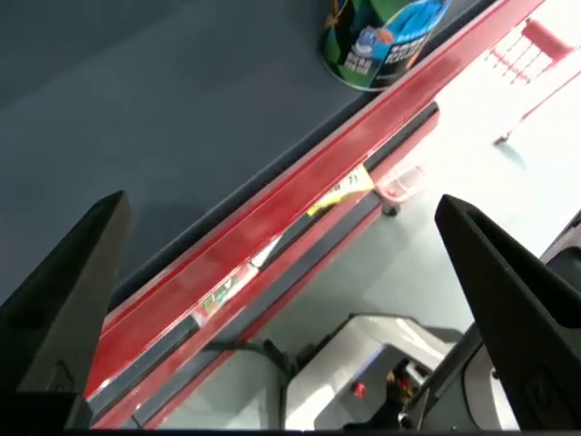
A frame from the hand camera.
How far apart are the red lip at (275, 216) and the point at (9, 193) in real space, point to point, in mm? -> 152 mm
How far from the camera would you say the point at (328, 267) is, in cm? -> 119.4 cm from the camera.
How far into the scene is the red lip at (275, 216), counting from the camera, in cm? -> 24.7 cm or so.
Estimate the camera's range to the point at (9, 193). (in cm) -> 20.5 cm from the camera.
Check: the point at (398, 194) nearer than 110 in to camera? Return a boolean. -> true
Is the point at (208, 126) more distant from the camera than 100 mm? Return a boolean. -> true
